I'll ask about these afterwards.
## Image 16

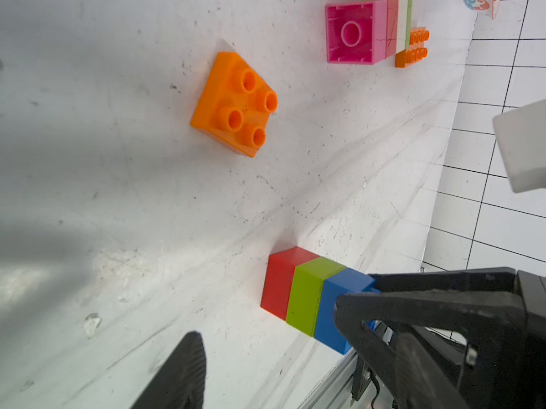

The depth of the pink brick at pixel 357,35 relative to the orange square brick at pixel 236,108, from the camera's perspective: farther.
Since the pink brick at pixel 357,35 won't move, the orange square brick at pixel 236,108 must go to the right in the image to meet it.
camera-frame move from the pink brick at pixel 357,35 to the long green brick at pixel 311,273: 27mm to the left, 127mm down and 12mm back
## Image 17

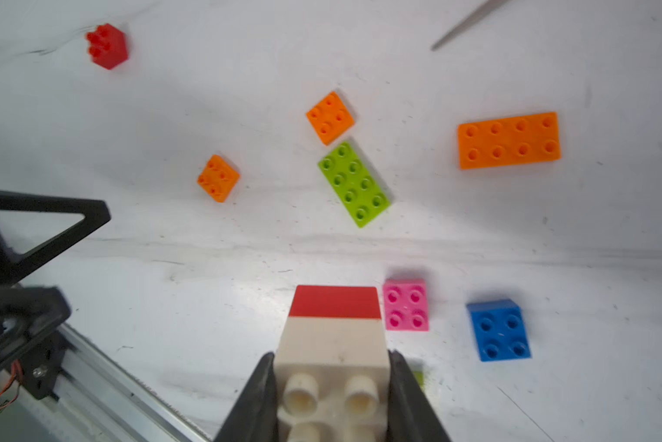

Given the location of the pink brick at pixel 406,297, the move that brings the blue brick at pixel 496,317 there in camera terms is 56mm to the left, 7mm up and 17mm forward.
